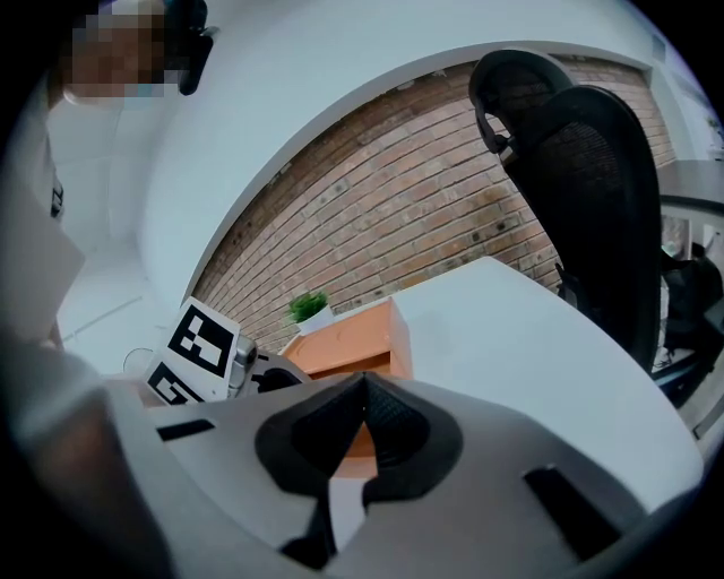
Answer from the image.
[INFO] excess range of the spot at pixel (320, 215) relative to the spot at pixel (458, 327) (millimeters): 443
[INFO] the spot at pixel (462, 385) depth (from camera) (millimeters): 171
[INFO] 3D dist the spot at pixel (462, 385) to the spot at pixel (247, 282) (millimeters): 1229
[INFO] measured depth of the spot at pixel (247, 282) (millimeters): 1003
